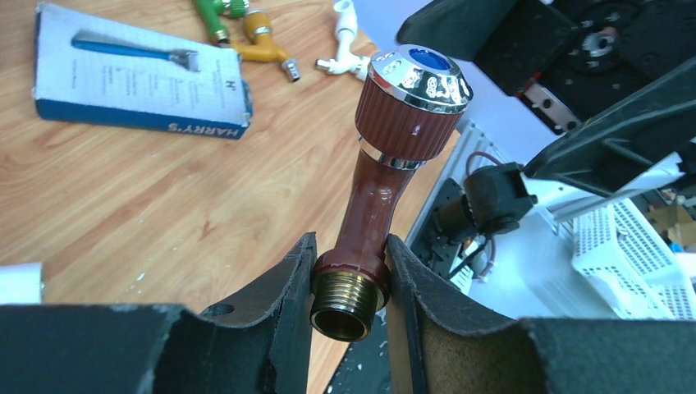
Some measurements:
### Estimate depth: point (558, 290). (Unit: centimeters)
The estimated depth of point (558, 290) from the camera is 68.8 cm.

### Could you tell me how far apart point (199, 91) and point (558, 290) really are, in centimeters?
A straight line from point (199, 91) to point (558, 290) would be 71.0 cm long.

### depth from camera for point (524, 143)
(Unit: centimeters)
As far as I can tell, point (524, 143) is 77.3 cm from the camera.

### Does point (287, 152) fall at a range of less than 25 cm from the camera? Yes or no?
No.

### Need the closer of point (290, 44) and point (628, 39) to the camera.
The nearer to the camera, of point (290, 44) and point (628, 39), is point (628, 39).

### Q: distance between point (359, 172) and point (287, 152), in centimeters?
The real-world distance between point (359, 172) and point (287, 152) is approximately 34.2 cm.

